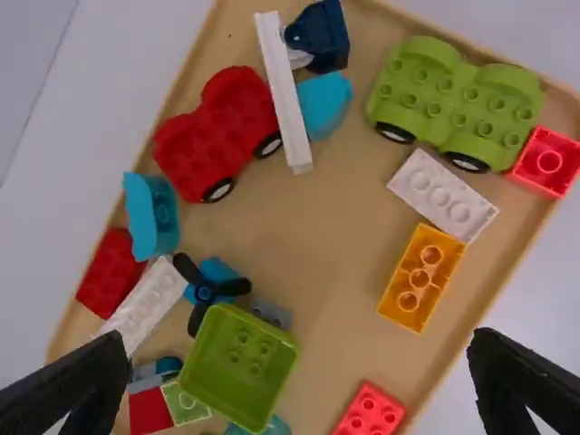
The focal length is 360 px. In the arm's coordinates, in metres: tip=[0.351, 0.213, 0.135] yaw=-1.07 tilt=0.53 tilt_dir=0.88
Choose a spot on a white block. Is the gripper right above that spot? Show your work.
White block: pixel (275, 52)
Where the gripper would land: (346, 275)
Gap right in the picture ≈ -0.038 m
Gap up in the picture ≈ 0.143 m
Picture right, in the arm's axes = (cos(yaw), sin(yaw)) = (cos(-1.07), sin(-1.07)) = (0.480, -0.877)
Picture up, in the arm's axes = (-sin(yaw), cos(yaw)) = (0.877, 0.480)
Move = gap right * picture right + gap up * picture up = -0.038 * (0.480, -0.877) + 0.143 * (0.877, 0.480) = (0.107, 0.102) m
Goal = tip + move = (0.351, 0.213) + (0.107, 0.102) = (0.458, 0.315) m
Distance to move = sqrt(0.107^2 + 0.102^2) = 0.148 m
Lined up (within 0.02 m)? 0.148 >= 0.02, so no
